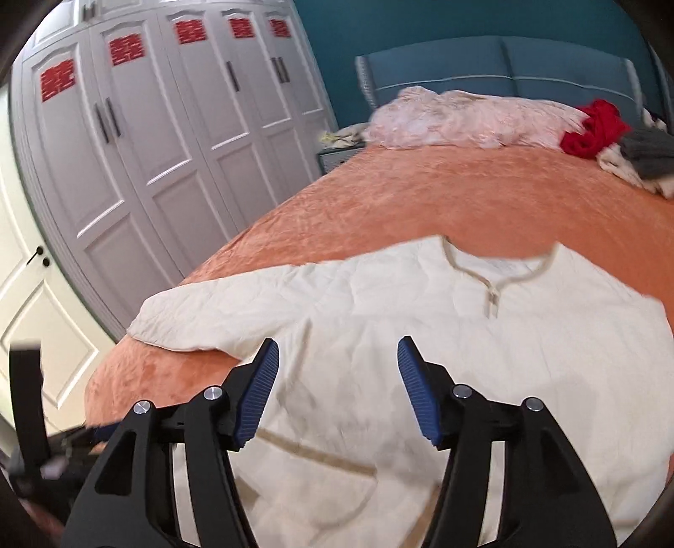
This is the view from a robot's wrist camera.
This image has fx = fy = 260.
What's the as-the-crow-flies distance from the point at 351,310 to the white wardrobe near 148,127? Roughly is fine. Spell it out. One hundred twenty-three centimetres
how far is it the pink quilt near 464,118 to the point at 385,399
Roughly is fine. Spell it out. One hundred nineteen centimetres
camera to the point at 367,80 distance pls
Roughly is fine. Spell it out. One hundred thirty-five centimetres
From this vantage point, how far off is the pink quilt near 464,118? Roughly is fine. Spell it out. Ninety-one centimetres
What's the distance to the orange bedspread near 421,198 from the camera position? Roughly is fine. Spell it out. Fifty-nine centimetres
What's the distance from my viewpoint to the point at 523,398? Roughly is fine. Spell it out. Seventeen centimetres
